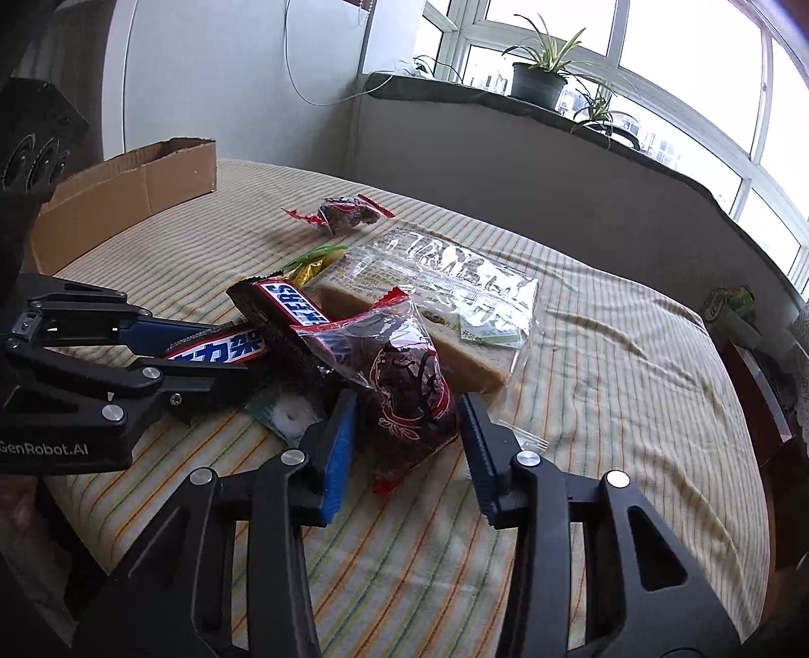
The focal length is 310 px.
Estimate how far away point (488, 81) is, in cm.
108.3
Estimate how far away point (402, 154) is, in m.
0.711
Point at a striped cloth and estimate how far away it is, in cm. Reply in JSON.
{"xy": [625, 382], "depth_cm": 17.4}
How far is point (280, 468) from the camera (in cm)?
6.9
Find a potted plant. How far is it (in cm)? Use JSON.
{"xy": [537, 83], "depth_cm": 53.6}
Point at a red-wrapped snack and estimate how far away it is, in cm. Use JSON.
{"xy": [383, 348], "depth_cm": 10.7}
